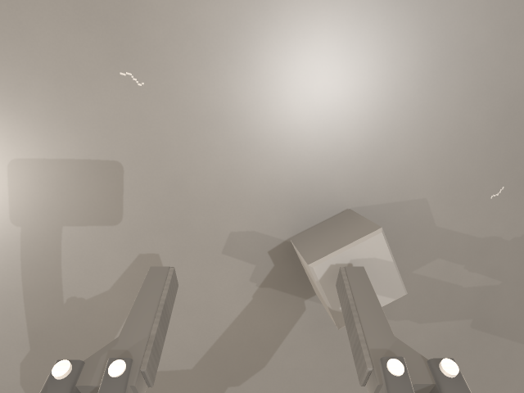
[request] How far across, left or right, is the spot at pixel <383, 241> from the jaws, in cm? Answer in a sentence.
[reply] The lateral shift required before the jaws line up with the spot at pixel <383, 241> is 5.0 centimetres right.
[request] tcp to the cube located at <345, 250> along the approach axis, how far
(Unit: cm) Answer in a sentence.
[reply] The remaining forward travel before the fingers are even with the cube located at <345, 250> is 0.7 centimetres.
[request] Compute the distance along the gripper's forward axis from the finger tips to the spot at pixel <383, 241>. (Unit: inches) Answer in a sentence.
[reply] Along the tool axis, the spot at pixel <383, 241> sits beyond the tool tip by 0.4 inches.
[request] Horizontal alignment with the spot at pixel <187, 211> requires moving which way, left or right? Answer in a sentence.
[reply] The side of the gripper that the spot at pixel <187, 211> is on is the left.
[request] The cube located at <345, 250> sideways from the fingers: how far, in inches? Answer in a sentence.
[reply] To line the gripper up with the cube located at <345, 250>, it needs to move 1.4 inches right.
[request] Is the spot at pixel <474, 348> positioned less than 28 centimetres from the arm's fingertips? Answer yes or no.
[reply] yes
